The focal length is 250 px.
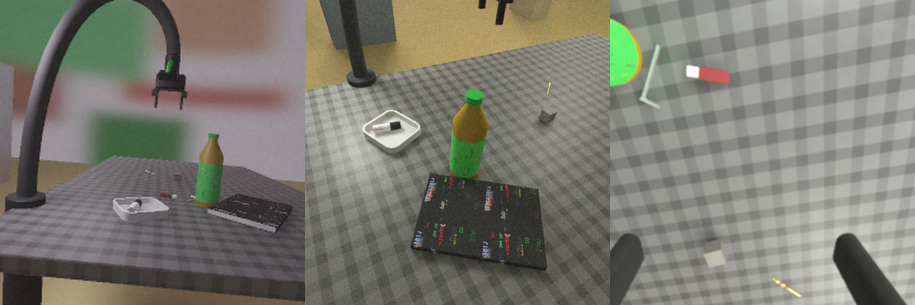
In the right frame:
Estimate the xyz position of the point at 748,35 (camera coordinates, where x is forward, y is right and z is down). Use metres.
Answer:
(0.336, -0.020, -0.136)

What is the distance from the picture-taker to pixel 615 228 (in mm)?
384

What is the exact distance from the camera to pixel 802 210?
413mm

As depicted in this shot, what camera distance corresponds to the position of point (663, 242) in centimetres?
40.2

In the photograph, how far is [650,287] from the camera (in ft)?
1.401

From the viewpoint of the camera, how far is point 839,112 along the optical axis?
375 millimetres

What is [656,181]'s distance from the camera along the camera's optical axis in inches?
14.58

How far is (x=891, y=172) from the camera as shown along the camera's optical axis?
41.1cm

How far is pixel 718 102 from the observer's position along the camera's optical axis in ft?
1.152

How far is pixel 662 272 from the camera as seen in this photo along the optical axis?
41.9 centimetres
